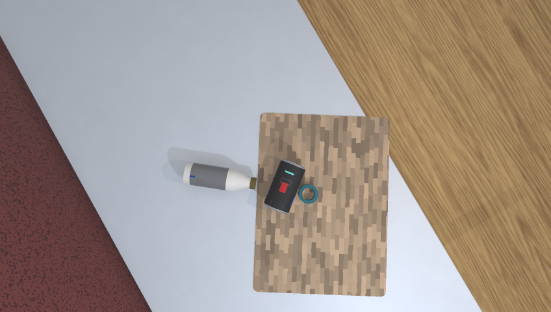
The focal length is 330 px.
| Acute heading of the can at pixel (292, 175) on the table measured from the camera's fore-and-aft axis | 18 deg |
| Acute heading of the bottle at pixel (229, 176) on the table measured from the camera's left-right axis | 9 deg |
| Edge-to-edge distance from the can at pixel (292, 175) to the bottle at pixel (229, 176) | 3.3 centimeters |
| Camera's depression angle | 87 deg |
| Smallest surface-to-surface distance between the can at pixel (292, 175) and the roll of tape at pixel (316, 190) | 0.8 centimeters |
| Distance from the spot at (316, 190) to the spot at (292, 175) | 8.7 centimeters |
